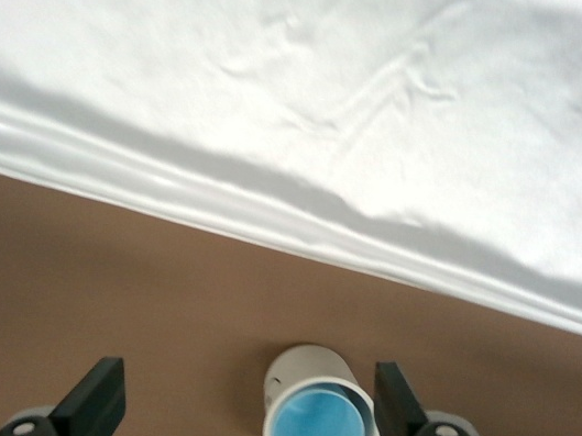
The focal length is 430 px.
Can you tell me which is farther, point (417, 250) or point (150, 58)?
point (417, 250)

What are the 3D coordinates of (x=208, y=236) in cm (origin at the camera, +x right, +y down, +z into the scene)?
(-7.8, 1.8, 39.9)

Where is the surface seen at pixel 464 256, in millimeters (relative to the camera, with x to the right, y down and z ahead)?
(169, 37, 419)

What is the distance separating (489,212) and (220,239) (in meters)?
0.261

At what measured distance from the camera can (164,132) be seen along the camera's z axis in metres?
0.384

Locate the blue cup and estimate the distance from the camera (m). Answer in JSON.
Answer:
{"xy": [319, 433], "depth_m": 0.346}

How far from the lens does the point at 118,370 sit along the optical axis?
14.3cm

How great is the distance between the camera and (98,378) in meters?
0.131

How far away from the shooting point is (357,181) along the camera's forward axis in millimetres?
404

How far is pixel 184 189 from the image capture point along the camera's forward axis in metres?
0.387

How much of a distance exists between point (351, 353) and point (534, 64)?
331mm

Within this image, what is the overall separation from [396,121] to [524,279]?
20.2cm

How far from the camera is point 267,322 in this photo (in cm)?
41.1

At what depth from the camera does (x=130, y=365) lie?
40.1 centimetres

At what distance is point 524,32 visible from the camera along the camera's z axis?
411 millimetres

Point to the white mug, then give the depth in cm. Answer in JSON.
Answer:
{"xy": [302, 367], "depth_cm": 36.6}

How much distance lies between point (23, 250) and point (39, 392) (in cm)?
13.7

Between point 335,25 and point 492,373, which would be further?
point 492,373

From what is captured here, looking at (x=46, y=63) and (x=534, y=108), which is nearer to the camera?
(x=46, y=63)
